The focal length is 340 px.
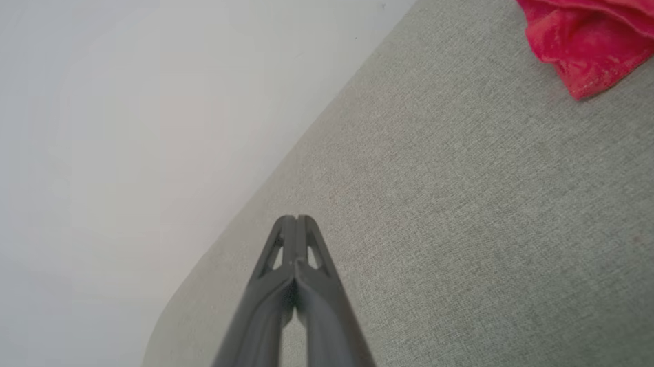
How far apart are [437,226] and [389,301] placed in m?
0.05

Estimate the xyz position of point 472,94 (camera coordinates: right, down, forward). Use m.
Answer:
(0.096, -0.059, 0.232)

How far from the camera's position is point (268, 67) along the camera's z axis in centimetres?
57.5

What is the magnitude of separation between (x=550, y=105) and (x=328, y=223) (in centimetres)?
17.2

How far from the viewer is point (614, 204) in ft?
0.48

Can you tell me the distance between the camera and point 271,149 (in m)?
0.64

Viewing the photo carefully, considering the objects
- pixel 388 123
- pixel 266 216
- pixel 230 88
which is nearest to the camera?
pixel 388 123

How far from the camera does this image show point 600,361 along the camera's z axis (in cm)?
13.2

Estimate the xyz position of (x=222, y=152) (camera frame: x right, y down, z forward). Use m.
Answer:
(-0.194, -0.056, 0.614)

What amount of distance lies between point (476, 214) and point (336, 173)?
14.6 centimetres

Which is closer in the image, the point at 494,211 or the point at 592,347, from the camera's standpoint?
the point at 592,347

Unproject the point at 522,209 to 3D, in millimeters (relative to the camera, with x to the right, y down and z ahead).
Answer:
(95, 12, 175)

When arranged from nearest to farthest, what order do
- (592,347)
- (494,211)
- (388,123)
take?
(592,347), (494,211), (388,123)

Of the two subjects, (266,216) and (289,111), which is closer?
(266,216)

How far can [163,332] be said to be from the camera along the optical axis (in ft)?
1.93

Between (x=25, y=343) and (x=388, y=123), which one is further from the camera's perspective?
(x=25, y=343)

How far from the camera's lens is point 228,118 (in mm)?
591

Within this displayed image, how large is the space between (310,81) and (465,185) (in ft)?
1.51

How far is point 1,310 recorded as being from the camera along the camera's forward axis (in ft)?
2.20

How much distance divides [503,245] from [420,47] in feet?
0.66

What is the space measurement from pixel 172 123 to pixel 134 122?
0.06 m

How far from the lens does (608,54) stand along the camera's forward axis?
6.48 inches

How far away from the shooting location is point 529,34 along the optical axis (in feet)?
0.60
